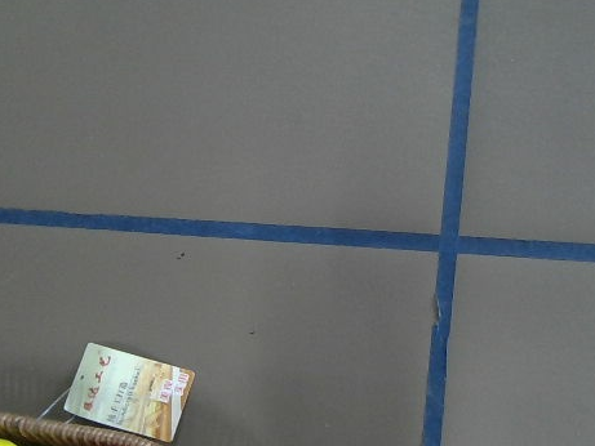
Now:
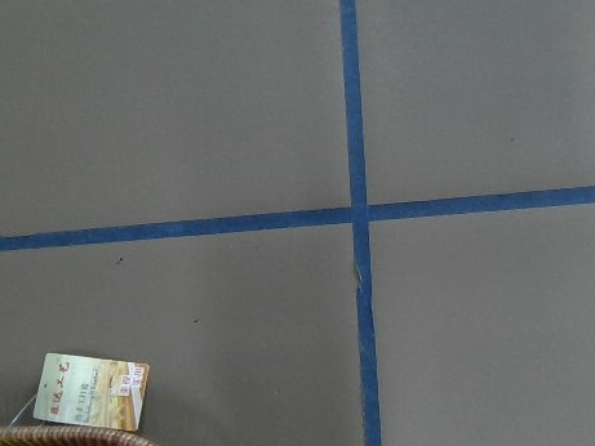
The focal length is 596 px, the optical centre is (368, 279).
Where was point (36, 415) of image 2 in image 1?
[68, 408]
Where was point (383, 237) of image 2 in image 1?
[471, 273]
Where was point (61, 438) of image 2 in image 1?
[91, 441]
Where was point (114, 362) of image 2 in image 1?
[158, 364]
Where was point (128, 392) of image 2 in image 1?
[168, 399]
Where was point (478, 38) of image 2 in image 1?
out of view
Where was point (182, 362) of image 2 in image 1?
[231, 376]
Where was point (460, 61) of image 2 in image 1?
[584, 93]
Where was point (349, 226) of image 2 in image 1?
[435, 255]
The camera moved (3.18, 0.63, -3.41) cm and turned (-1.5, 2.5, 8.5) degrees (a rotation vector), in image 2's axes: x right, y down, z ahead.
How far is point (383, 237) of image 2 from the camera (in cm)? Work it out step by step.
In image 1: (471, 273)
Lens distortion: small
Without the rotation = (471, 273) rotated by (1.5, -2.5, -8.5) degrees = (441, 244)
Disparity in x = 441 - 383 = 58 px
Pixels from centre = 441 - 368 = 73 px
Depth = (focal length * move right - pixels from centre * move ahead) / disparity = (596 * 3.18 - 73 * (-3.41)) / 58 = (1895.28 - (-248.93)) / 58 = 2144.21 / 58 = 37.0 cm
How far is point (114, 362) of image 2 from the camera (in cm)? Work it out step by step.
In image 1: (158, 364)
Lens distortion: small
Without the rotation = (158, 364) rotated by (1.5, -2.5, -8.5) degrees = (143, 382)
Disparity in x = 143 - 114 = 29 px
Pixels from centre = 143 - 368 = -225 px
Depth = (focal length * move right - pixels from centre * move ahead) / disparity = (596 * 3.18 - (-225) * (-3.41)) / 29 = (1895.28 - 767.25) / 29 = 1128.03 / 29 = 38.9 cm
